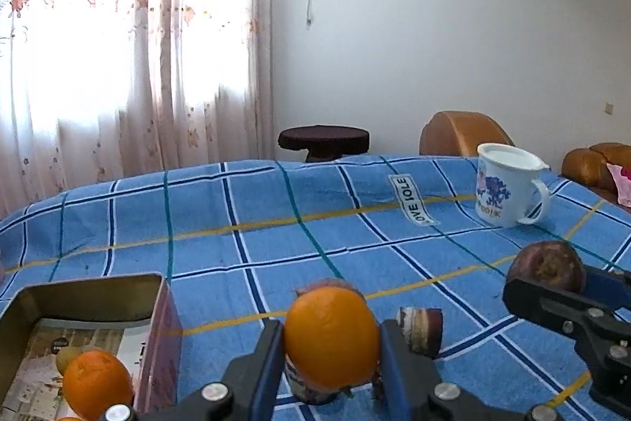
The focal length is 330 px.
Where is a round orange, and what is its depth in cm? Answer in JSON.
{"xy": [330, 326], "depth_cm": 10.7}
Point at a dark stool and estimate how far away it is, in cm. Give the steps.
Pixel: (327, 143)
Opposite edges: (278, 143), (369, 143)
Size in the image = 369 − 278 = 91 px
Actual size ≈ 57.7 cm
Distance = focal length × actual size ÷ size in the image = 330 × 57.7 ÷ 91 = 209.2 cm
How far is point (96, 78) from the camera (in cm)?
87.9
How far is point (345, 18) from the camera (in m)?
2.046
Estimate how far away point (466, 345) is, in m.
0.218
